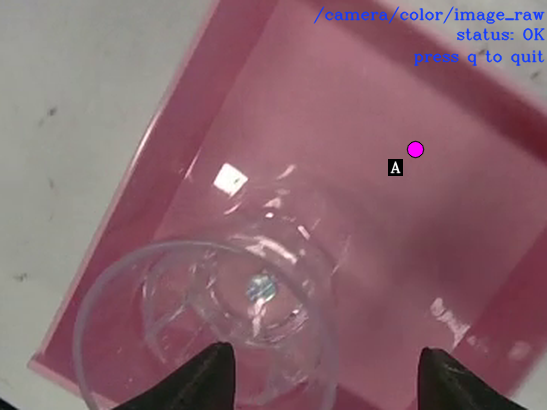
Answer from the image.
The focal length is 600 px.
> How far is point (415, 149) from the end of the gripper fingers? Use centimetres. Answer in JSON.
{"estimate_cm": 12.9}
